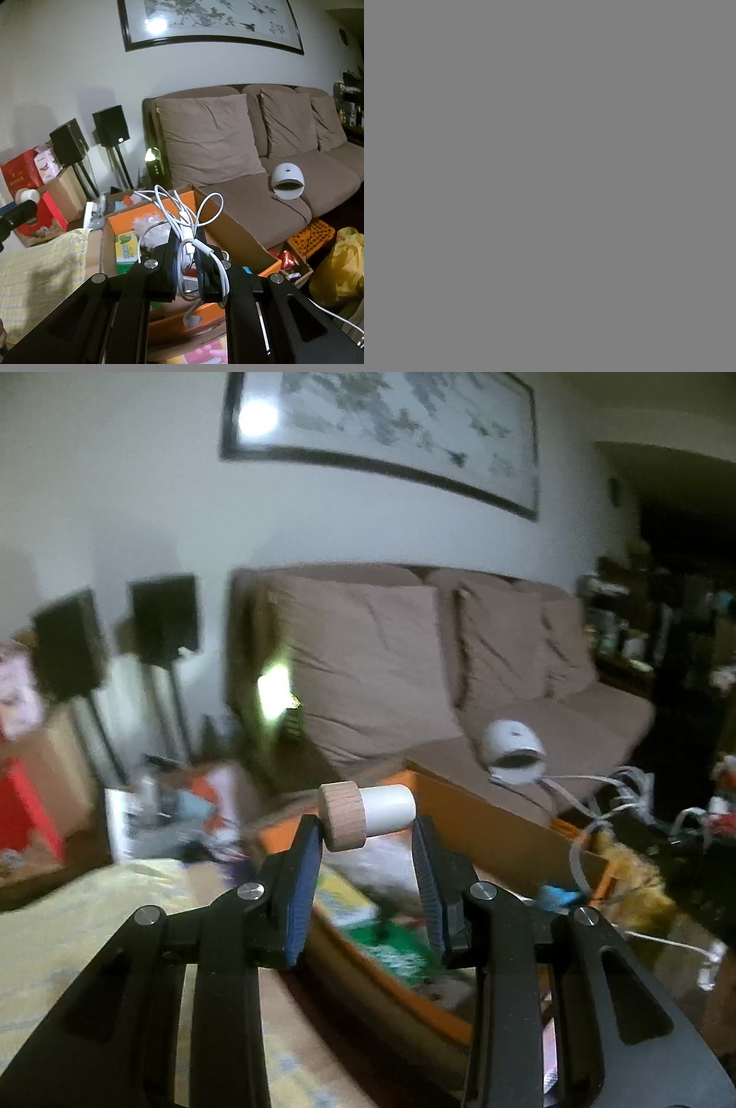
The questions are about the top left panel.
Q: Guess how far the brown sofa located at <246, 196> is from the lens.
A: 75.6 centimeters
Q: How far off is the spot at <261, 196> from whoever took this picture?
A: 73.4 centimeters
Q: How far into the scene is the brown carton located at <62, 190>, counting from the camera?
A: 75.2 centimeters
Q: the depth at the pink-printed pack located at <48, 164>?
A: 72.1 centimeters
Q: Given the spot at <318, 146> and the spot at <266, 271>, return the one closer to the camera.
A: the spot at <266, 271>
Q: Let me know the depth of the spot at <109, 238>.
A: 34.8 centimeters
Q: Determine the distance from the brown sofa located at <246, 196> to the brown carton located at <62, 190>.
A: 93.4 centimeters
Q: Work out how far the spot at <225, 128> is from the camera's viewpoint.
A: 91.6 centimeters
